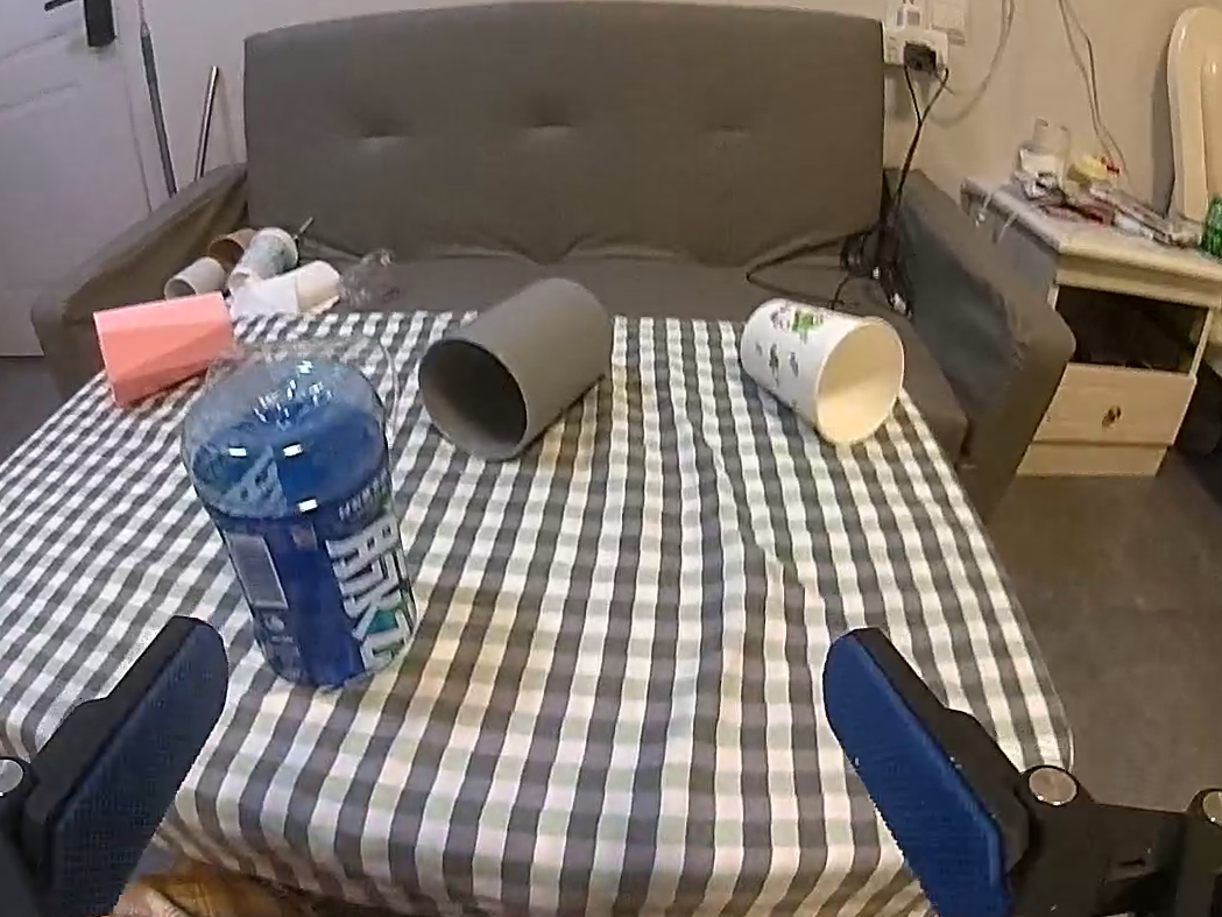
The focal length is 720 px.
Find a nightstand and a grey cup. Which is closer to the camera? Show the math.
Nightstand: pixel (1127, 359), depth ~ 99.9 cm
Grey cup: pixel (531, 365), depth ~ 35.4 cm
Comparison: 35.4 < 99.9
Answer: grey cup
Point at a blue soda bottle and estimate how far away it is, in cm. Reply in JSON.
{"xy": [285, 438], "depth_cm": 21.3}
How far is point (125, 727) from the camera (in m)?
0.073
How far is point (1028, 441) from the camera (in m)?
0.756
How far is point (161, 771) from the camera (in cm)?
7.8
